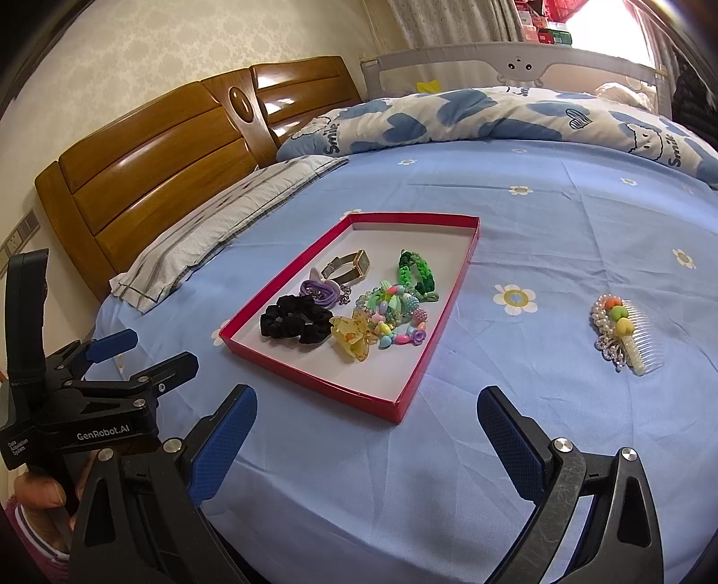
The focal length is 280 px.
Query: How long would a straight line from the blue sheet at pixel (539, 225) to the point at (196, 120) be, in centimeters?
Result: 113.9 centimetres.
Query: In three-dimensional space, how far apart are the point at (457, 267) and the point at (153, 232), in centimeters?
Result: 93.7 centimetres.
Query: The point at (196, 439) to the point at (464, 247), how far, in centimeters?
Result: 34.1 centimetres.
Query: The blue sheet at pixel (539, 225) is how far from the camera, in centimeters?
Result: 32.7 centimetres.
